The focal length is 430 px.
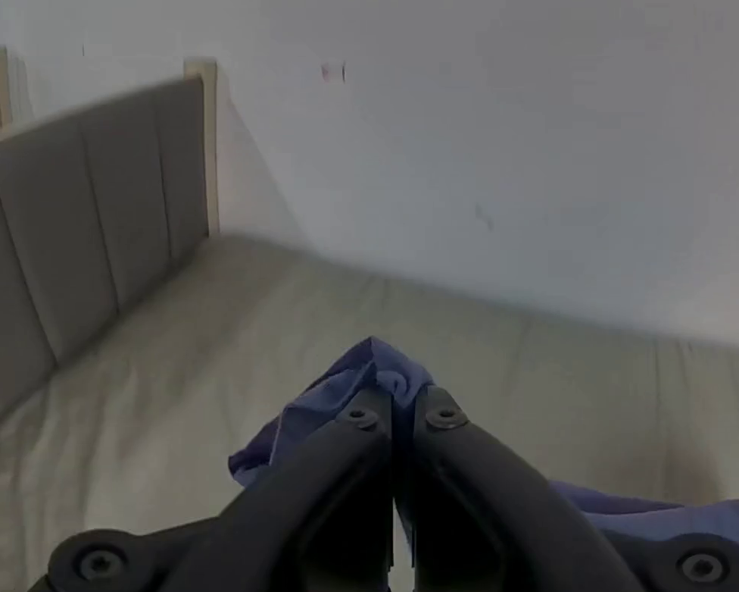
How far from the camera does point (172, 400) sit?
58.3cm

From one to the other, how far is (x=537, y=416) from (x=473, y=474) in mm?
633

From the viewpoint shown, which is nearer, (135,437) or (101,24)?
(135,437)

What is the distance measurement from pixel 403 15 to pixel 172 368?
2.251 feet

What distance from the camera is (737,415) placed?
62.5 centimetres

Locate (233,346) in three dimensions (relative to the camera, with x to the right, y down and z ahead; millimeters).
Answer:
(-221, 88, 688)

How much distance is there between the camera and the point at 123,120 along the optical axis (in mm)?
574

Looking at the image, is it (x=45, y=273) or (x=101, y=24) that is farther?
(x=101, y=24)

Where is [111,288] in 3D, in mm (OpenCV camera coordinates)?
(-444, 6, 666)

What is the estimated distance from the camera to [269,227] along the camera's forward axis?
948 millimetres

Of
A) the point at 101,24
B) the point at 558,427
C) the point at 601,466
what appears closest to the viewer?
the point at 601,466

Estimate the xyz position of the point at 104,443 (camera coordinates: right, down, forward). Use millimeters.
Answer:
(-354, 215, 501)

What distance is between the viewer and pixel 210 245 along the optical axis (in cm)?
90.6

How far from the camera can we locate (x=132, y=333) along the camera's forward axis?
26.40 inches

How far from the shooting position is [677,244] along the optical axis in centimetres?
69.7

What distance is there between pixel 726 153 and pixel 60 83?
161.0 cm

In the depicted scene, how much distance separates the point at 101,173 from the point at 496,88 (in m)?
0.661

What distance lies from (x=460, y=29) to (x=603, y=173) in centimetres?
36.1

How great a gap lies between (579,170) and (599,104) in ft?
0.406

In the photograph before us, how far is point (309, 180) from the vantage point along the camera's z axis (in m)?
0.850

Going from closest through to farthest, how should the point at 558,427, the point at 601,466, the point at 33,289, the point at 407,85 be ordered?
the point at 33,289 → the point at 601,466 → the point at 558,427 → the point at 407,85

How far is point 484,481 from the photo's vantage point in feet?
0.240
